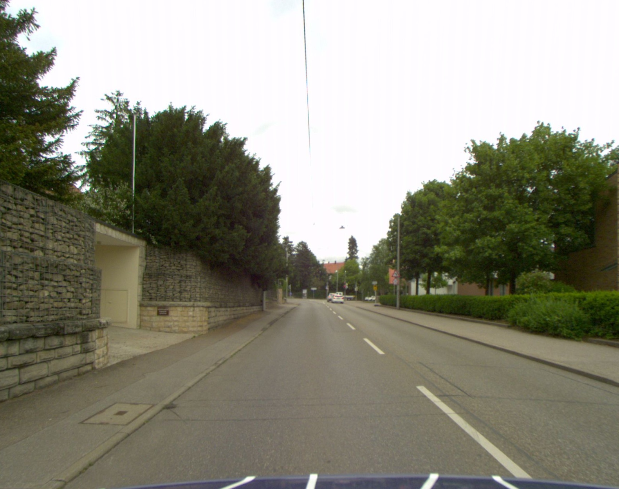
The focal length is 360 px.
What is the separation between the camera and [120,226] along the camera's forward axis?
12.3m

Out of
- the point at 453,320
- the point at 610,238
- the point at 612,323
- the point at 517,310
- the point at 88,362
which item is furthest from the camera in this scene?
the point at 610,238

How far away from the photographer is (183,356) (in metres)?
8.84

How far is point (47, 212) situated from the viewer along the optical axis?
608 centimetres

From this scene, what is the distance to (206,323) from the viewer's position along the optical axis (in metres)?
13.4

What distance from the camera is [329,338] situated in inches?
461

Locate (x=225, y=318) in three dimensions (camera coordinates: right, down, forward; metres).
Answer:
(-3.88, 3.45, 16.21)

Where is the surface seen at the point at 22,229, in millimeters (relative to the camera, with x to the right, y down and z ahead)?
(-4334, -193, 5522)

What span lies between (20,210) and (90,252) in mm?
1958

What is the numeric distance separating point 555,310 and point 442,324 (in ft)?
16.6

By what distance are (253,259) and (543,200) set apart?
15.6 meters

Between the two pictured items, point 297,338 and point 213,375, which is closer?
point 213,375

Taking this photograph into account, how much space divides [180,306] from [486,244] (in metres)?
16.1

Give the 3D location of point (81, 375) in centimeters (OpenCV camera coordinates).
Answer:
(-401, 231, 605)

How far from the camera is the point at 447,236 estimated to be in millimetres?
22441

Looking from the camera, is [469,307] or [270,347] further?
[469,307]

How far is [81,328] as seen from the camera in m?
6.37

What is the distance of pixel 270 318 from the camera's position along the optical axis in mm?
20826

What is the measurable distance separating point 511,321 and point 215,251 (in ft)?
41.2

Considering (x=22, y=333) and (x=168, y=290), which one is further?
(x=168, y=290)

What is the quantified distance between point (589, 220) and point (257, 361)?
19.5 meters

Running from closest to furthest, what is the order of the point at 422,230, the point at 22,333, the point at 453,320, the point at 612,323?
the point at 22,333
the point at 612,323
the point at 453,320
the point at 422,230

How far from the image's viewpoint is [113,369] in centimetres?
672
